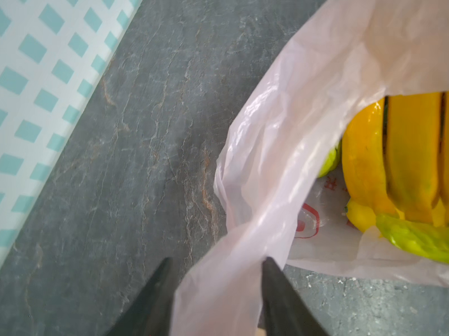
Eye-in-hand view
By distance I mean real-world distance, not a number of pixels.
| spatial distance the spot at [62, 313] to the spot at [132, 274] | 117 mm |
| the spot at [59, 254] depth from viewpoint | 290 mm |
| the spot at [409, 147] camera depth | 168 mm |
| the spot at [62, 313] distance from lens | 266 mm |
